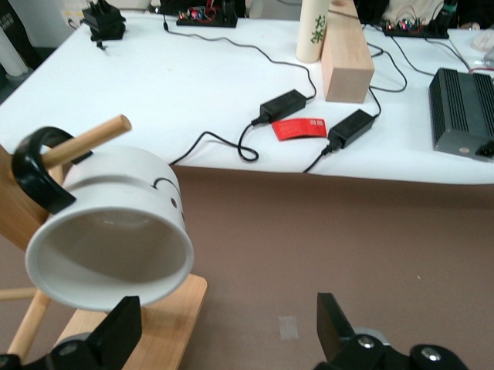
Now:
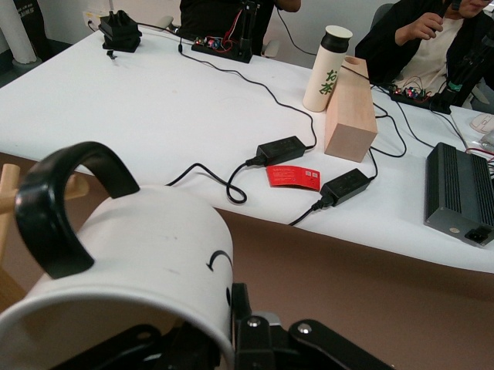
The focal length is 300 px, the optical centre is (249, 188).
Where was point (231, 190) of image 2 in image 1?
[242, 150]
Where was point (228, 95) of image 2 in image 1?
[221, 63]
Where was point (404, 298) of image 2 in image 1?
[422, 219]
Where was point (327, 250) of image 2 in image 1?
[343, 188]
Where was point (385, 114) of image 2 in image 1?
[381, 51]
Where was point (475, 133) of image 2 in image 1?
[477, 53]
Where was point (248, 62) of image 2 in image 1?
[234, 26]
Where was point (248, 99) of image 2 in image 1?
[242, 63]
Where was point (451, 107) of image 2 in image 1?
[448, 31]
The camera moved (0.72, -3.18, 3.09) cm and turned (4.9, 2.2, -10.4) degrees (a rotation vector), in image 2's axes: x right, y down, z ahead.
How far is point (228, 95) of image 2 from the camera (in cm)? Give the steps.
Same point in image 1: (221, 63)
Lens distortion: small
Without the rotation = (221, 63) rotated by (-4.9, -2.2, 10.4) degrees = (231, 88)
Parallax in y = 88 - 95 = -7 px, too small to triangulate
Estimated depth ≈ 84.3 cm
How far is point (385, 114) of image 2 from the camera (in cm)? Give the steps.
Same point in image 1: (381, 51)
Lens distortion: small
Without the rotation = (381, 51) rotated by (-4.9, -2.2, 10.4) degrees = (383, 106)
Parallax in y = 106 - 114 = -8 px, too small to triangulate
Estimated depth ≈ 91.1 cm
